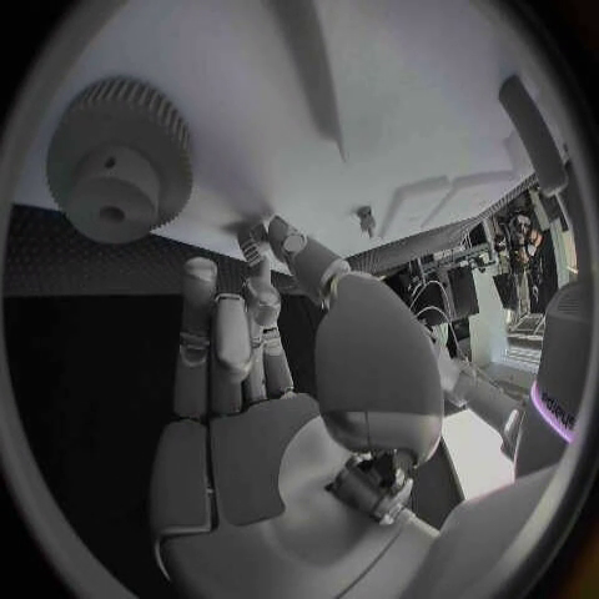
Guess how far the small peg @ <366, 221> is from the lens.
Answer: 13.1 cm.
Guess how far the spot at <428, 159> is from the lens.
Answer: 7.5 cm.
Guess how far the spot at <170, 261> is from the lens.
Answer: 12.5 cm.
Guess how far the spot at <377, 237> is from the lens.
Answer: 22.1 cm.
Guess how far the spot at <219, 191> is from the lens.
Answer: 7.6 cm.
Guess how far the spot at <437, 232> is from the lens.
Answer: 26.4 cm.
